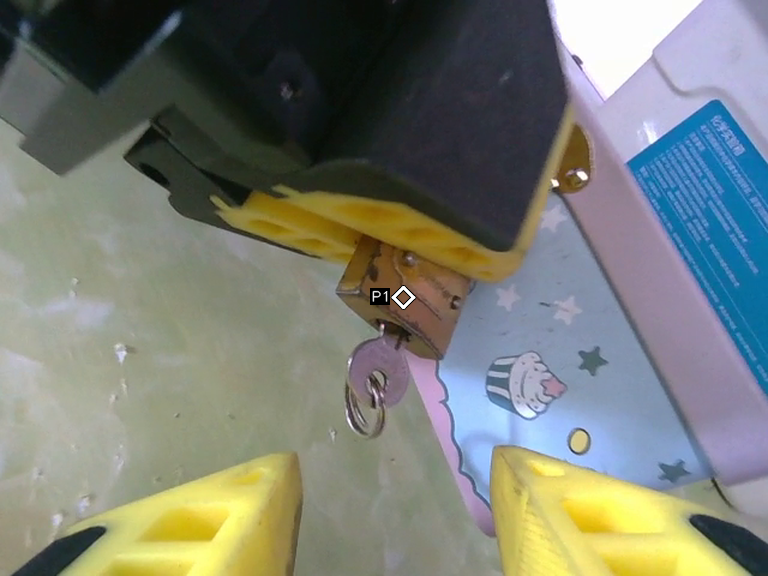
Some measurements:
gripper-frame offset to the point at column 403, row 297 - Right by 0.2 centimetres; up by 3.1 centimetres; forward by 1.6 centimetres.
